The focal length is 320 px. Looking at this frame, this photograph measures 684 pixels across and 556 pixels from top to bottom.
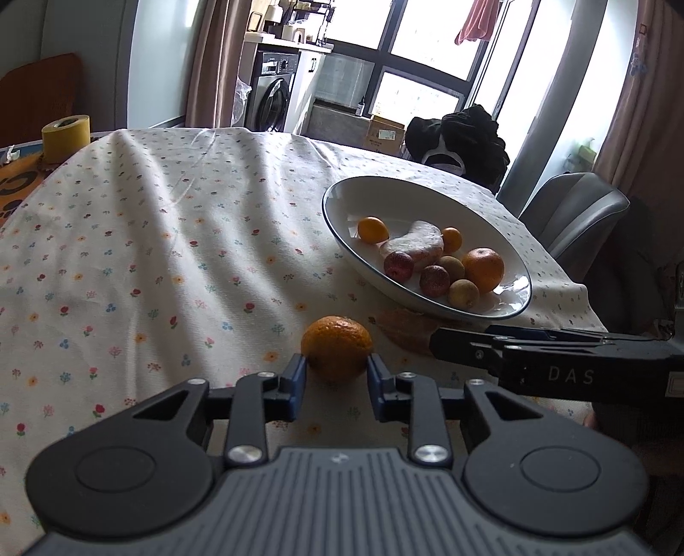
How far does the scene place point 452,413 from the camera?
0.300ft

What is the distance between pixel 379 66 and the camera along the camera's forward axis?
2.264m

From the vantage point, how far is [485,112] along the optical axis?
1.086m

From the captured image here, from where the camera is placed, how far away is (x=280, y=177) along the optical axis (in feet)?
1.180

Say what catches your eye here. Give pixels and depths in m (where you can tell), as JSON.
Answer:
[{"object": "mandarin", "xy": [337, 347], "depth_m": 0.144}, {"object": "grey chair", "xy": [577, 214]}, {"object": "black garment", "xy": [462, 137], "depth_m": 1.090}, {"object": "white bowl", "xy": [342, 188], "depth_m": 0.295}, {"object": "yellow tape roll", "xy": [66, 137]}]

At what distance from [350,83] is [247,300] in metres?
2.897

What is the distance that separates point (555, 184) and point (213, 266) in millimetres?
1328

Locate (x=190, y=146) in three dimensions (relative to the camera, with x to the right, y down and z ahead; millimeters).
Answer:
(-206, -194, 380)

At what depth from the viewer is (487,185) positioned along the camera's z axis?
1163 millimetres

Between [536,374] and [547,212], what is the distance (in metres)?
1.262

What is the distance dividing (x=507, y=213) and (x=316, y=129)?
2.556m

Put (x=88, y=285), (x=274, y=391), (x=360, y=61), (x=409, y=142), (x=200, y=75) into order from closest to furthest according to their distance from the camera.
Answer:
(x=274, y=391), (x=88, y=285), (x=200, y=75), (x=409, y=142), (x=360, y=61)

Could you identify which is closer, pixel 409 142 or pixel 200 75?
pixel 200 75

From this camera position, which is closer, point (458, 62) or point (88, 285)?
point (88, 285)

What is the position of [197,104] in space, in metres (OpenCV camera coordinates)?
(-0.528, -0.680, 0.970)

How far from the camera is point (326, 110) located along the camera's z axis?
2516 millimetres

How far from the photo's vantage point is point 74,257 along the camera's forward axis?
18.5 centimetres

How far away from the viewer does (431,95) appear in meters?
2.360
